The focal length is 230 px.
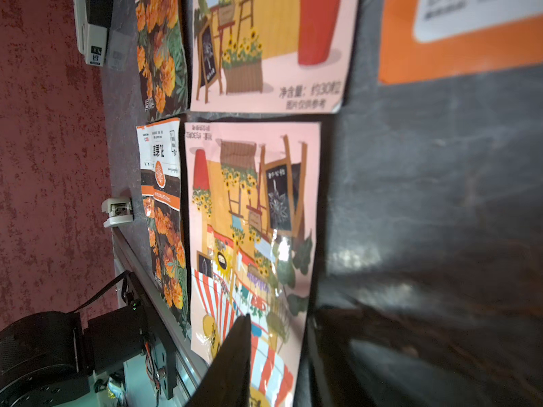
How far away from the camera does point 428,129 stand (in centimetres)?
6.0

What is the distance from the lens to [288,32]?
0.088 m

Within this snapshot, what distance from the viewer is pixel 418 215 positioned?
0.064m

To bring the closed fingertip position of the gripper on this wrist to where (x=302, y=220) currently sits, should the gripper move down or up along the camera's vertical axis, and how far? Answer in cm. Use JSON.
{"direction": "up", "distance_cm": 4.3}

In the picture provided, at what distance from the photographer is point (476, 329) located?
57 millimetres

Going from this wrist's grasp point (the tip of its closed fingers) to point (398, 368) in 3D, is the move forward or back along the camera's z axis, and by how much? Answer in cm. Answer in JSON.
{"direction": "back", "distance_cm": 2.2}

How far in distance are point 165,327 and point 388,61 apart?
32.2 cm

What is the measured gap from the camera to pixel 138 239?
33.9cm

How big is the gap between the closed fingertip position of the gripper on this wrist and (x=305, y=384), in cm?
3.1

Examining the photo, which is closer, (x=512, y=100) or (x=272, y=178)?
(x=512, y=100)

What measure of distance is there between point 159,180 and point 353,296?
0.200 meters

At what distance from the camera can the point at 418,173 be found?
0.205 feet

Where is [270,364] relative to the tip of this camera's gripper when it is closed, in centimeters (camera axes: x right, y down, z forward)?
(-0.3, 2.8, 2.3)

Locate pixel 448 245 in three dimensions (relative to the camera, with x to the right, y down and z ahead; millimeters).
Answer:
(47, 10, 60)

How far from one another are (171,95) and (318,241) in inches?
6.27

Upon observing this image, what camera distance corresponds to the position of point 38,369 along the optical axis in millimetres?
228

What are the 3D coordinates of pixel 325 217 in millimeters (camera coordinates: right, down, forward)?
(21, 5, 87)

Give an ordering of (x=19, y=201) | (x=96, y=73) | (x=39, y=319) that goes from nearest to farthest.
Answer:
(x=39, y=319) < (x=19, y=201) < (x=96, y=73)

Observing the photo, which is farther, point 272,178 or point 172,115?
point 172,115

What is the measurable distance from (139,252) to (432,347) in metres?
0.370

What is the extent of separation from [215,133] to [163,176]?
102 millimetres

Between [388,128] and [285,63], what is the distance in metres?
0.049

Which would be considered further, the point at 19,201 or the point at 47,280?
the point at 47,280

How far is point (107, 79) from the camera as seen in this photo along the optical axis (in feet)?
1.281

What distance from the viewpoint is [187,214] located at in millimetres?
191

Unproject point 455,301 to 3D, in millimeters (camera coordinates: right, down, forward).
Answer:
(49, 24, 60)

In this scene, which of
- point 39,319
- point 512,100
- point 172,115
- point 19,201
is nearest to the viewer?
point 512,100
